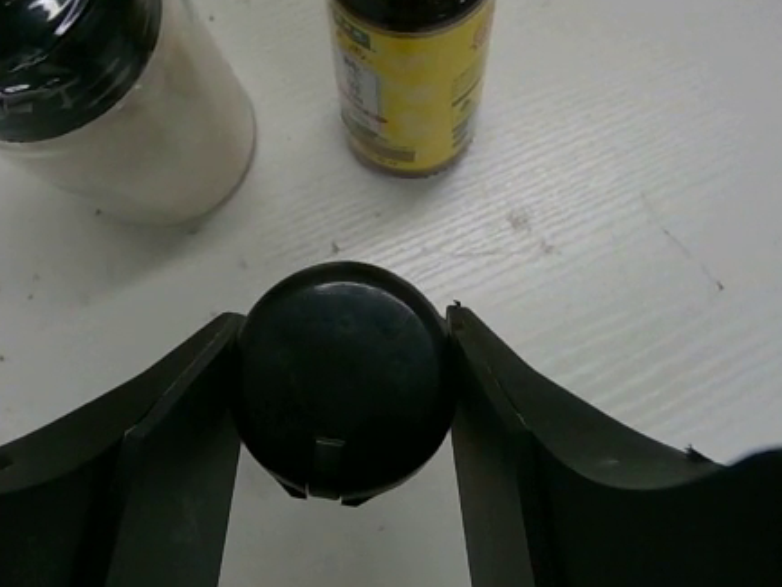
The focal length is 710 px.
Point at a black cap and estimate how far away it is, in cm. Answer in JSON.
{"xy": [344, 400], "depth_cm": 12.4}
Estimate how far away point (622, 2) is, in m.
0.25
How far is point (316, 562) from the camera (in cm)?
21.8
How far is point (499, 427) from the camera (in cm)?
8.7
